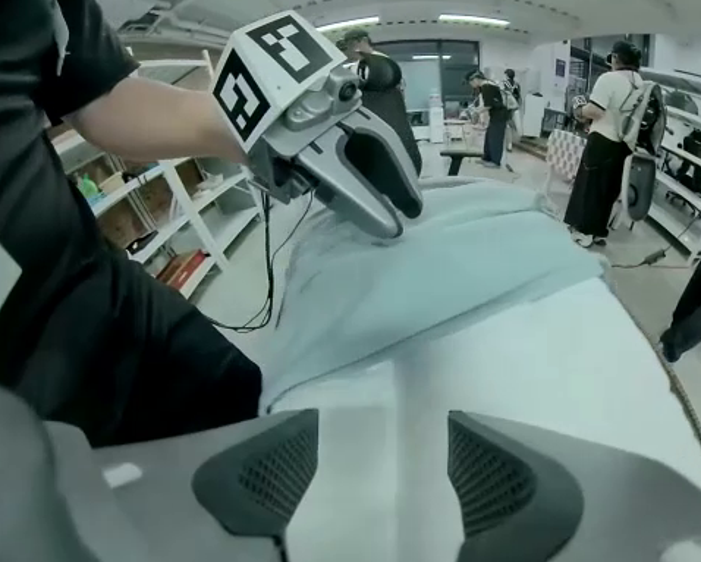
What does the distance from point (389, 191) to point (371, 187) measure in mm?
39

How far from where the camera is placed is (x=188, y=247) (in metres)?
1.933

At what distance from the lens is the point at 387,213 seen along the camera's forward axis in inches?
6.61

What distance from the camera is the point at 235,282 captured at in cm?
181.1

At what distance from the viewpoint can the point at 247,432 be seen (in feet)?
0.230

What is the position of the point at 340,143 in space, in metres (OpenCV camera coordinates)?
(-0.010, -0.109, 0.163)

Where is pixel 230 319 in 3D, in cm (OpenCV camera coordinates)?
(-86.2, 25.7, 150.4)

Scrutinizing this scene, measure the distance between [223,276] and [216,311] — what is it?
0.445 m

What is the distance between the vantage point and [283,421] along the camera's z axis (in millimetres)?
85

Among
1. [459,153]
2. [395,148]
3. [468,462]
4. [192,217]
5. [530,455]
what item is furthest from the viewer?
[192,217]

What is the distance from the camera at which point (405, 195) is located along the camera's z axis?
191mm

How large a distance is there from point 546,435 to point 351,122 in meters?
0.236

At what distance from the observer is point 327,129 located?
0.158 m

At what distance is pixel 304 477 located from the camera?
8.6cm

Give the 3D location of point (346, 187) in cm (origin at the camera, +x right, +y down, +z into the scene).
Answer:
(-0.4, -7.0, 16.2)

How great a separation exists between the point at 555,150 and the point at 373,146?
2855mm

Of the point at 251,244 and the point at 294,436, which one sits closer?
the point at 294,436

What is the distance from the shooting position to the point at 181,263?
5.686 ft

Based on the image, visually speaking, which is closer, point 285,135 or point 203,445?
point 203,445

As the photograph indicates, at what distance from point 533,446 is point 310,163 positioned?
0.200 meters

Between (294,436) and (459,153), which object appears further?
(459,153)

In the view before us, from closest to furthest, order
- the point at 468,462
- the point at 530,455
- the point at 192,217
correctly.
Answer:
the point at 530,455, the point at 468,462, the point at 192,217
